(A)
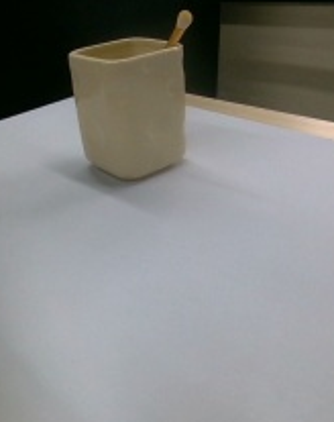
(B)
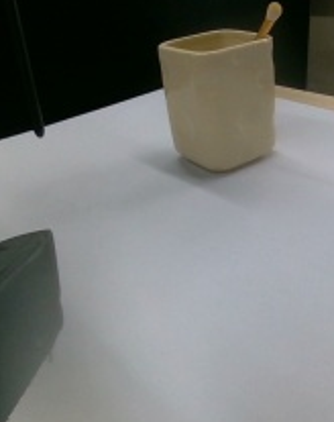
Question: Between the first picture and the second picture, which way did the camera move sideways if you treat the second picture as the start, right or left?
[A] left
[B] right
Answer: B

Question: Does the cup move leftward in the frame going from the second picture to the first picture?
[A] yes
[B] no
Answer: A

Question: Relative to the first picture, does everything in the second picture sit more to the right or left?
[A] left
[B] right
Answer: B

